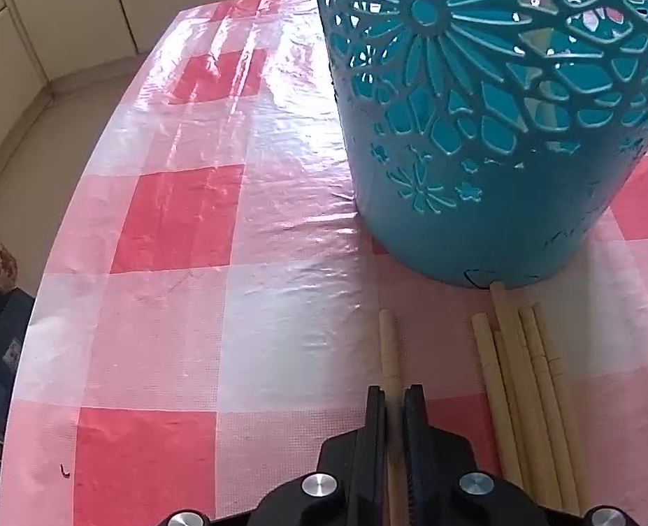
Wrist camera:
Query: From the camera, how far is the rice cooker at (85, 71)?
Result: Not found.
Query: Camera distance of the spot at pixel (245, 102)?
Result: About 22.4 centimetres.
Query: Where along the depth axis is the spot at pixel (449, 511), counting from the camera?
Result: About 6.5 centimetres.
